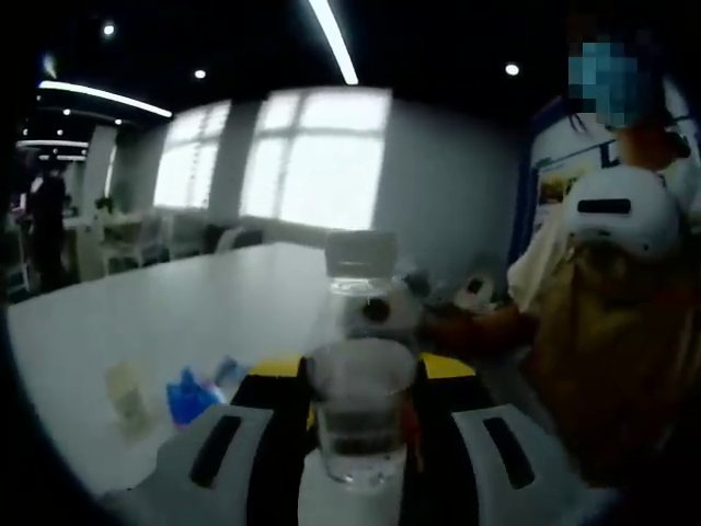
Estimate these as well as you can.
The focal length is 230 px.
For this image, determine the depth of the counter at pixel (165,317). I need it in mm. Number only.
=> 481
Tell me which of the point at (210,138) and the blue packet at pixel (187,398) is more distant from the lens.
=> point at (210,138)
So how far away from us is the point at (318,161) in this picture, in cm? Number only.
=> 248.0
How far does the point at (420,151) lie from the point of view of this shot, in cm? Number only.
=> 228.3
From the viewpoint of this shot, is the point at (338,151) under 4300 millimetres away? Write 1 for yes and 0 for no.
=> 1
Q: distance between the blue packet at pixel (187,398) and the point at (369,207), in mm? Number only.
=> 2377
